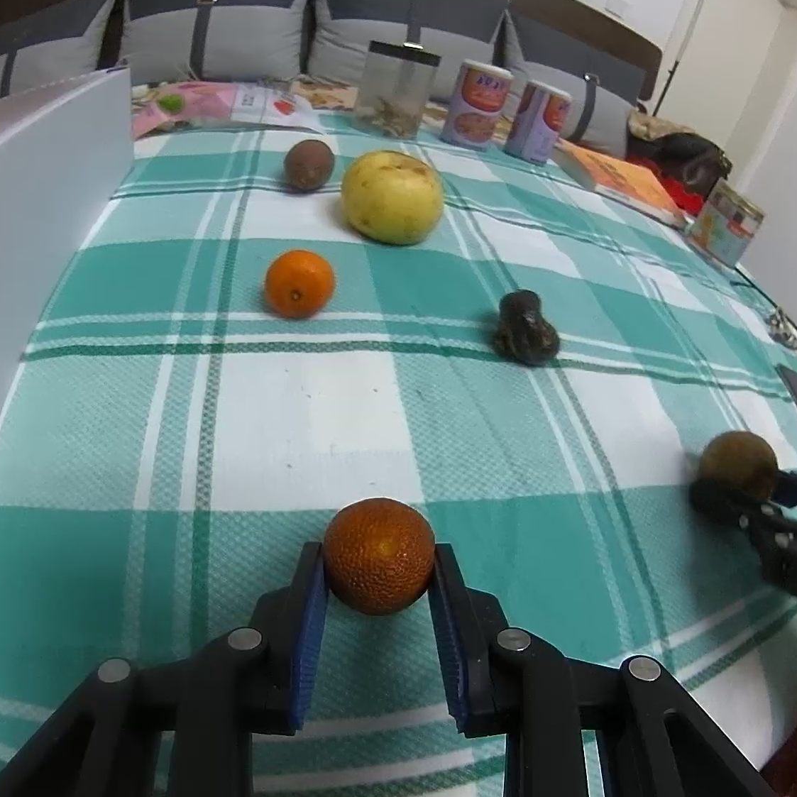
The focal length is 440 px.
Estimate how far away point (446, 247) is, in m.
0.271
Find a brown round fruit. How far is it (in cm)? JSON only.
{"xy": [378, 551], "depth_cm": 10.6}
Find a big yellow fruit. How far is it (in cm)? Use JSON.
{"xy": [389, 193], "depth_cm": 22.7}
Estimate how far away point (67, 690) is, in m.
0.095
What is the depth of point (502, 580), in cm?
14.6
